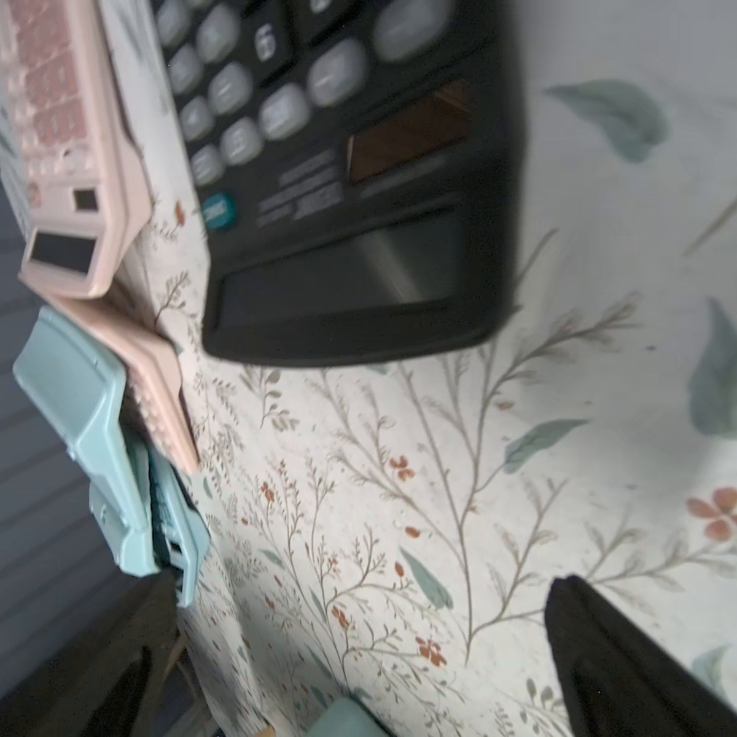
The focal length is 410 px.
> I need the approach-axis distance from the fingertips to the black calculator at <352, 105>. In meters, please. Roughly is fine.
0.05 m or so.
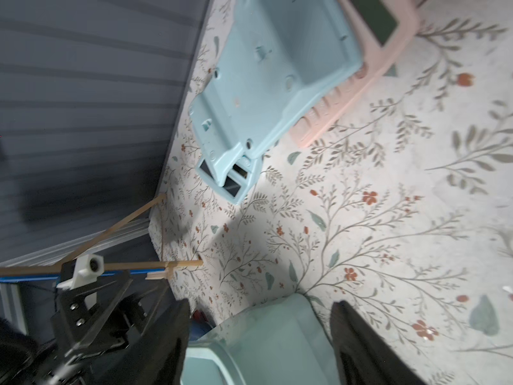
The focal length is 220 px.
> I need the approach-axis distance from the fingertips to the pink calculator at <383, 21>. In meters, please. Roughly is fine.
0.12 m or so.
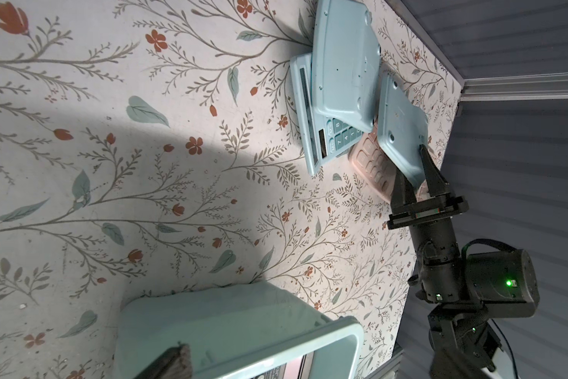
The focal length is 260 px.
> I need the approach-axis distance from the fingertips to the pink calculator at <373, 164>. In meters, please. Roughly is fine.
0.34 m or so.
